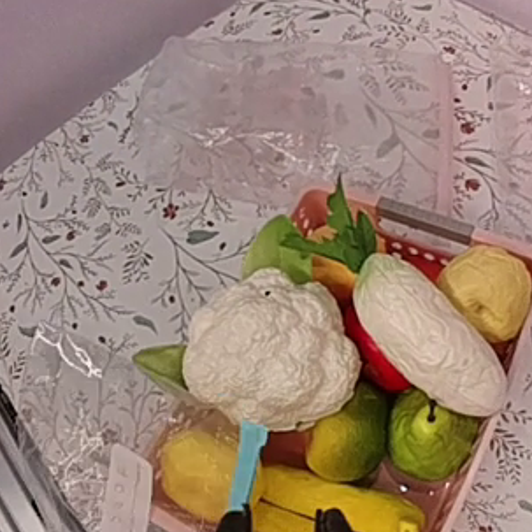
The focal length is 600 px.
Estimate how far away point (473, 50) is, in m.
0.67
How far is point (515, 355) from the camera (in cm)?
38.0
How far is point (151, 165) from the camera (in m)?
0.66
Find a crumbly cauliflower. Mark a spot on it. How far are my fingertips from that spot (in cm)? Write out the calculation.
Where the fingertips would meet: pixel (281, 531), depth ≈ 9.3 cm
Crumbly cauliflower: pixel (273, 360), depth ≈ 36.0 cm
Forward = object depth - fingertip depth = 36.0 - 9.3 = 26.7 cm
Right of the fingertips ≈ -0.2 cm
Down from the fingertips ≈ 3.0 cm
Total distance = √(forward² + right² + down²) = √(26.7² + (-0.2)² + 3.0²) = 26.9 cm
